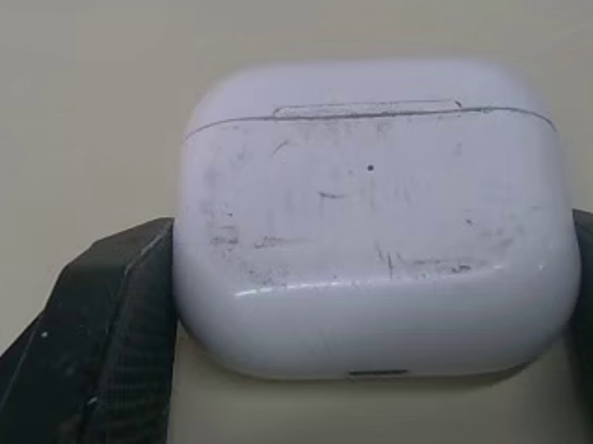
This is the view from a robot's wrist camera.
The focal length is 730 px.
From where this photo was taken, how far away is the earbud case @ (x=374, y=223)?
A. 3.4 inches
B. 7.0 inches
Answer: A
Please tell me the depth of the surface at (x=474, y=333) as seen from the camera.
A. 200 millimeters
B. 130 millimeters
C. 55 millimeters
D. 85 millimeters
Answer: D
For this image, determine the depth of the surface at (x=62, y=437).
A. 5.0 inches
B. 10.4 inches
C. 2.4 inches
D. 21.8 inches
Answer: C
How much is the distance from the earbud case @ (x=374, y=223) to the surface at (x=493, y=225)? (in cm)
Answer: 1.4 centimeters.
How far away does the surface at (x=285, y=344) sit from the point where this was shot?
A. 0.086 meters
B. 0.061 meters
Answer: A
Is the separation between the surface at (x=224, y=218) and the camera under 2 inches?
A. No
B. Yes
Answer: A
